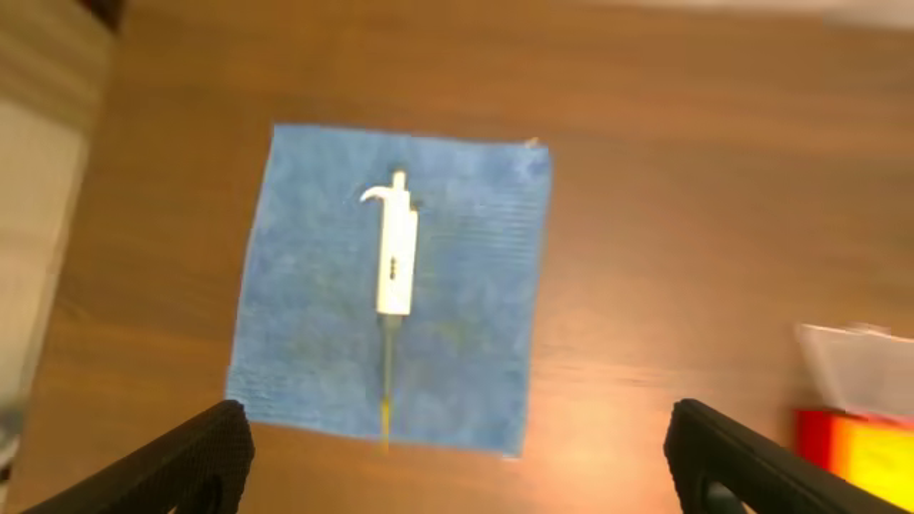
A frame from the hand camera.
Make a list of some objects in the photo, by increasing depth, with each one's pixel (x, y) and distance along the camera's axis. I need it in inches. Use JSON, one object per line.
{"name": "red and yellow box", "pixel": [876, 456], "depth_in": 14.6}
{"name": "blue cloth", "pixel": [307, 354], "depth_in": 17.7}

